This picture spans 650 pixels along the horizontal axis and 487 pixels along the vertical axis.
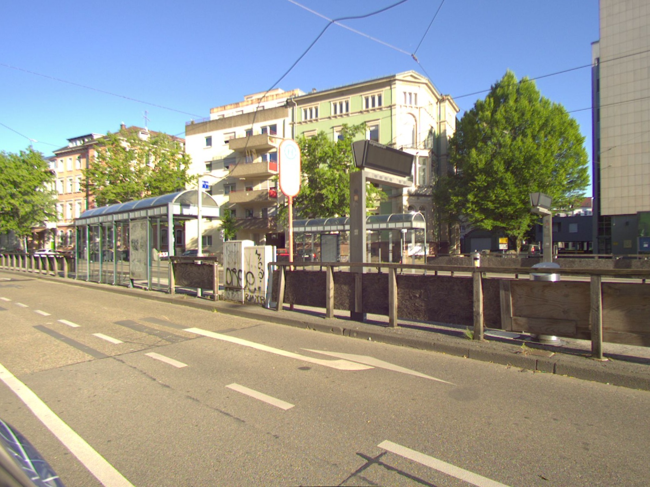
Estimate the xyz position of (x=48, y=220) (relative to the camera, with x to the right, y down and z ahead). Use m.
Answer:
(-42.23, -3.40, 63.52)

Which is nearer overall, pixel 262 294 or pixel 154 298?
pixel 262 294

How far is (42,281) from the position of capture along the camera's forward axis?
19.0 metres

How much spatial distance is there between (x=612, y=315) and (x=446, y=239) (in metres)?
36.3

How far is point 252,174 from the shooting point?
4154 cm

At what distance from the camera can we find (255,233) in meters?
43.1

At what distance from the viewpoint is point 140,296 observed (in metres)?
11.9

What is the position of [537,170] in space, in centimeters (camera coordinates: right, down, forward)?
(1526, -509, 2852)

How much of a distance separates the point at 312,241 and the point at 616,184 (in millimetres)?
26567

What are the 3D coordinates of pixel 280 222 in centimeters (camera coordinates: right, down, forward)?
(-451, -209, 4151)

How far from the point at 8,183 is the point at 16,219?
4860 mm

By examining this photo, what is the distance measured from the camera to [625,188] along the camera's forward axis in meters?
32.0

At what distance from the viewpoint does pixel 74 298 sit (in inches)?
488

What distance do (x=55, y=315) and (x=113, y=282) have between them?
7.91 meters

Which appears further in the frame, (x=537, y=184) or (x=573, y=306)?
(x=537, y=184)

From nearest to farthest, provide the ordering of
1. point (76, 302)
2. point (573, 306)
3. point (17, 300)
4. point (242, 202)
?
point (573, 306)
point (76, 302)
point (17, 300)
point (242, 202)

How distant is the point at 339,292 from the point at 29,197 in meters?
76.4

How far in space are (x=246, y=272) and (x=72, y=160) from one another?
63.3m

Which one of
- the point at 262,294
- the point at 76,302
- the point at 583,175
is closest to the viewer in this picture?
the point at 262,294

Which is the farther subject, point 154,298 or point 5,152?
point 5,152

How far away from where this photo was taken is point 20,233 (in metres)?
56.9

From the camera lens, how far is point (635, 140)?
31.5m

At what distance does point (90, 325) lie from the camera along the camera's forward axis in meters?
7.95
